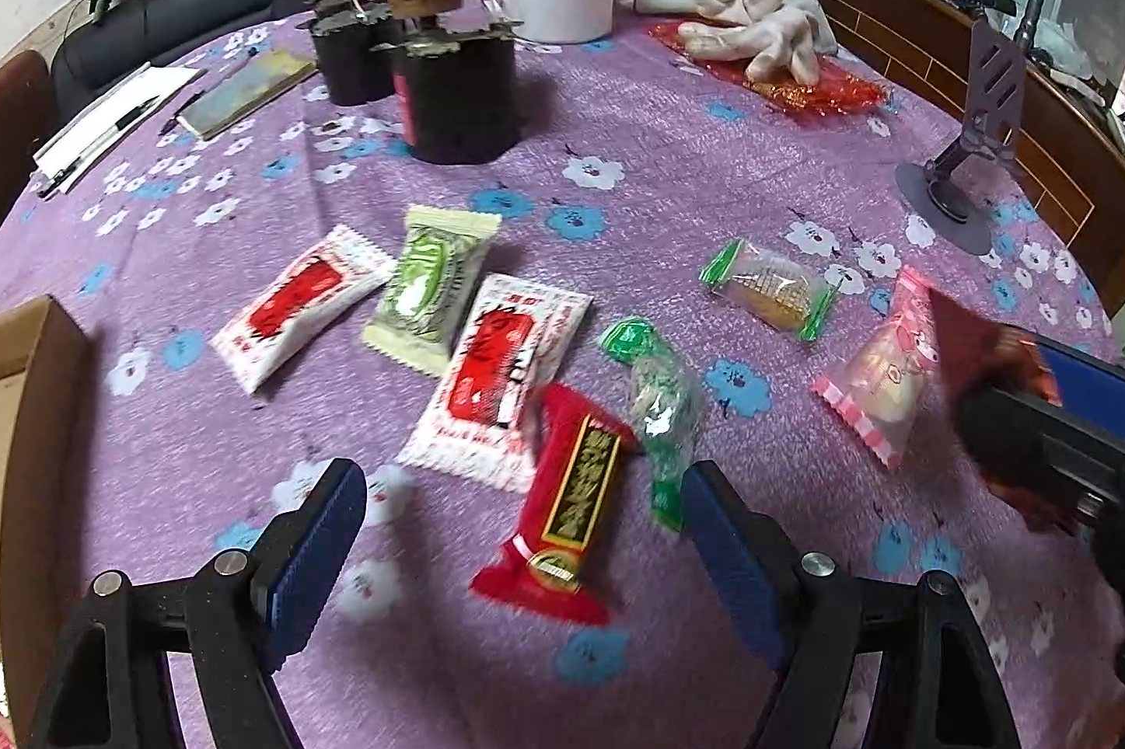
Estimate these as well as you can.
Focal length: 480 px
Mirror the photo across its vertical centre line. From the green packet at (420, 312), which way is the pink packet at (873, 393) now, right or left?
left

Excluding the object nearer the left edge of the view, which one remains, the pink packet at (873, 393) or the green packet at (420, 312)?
the pink packet

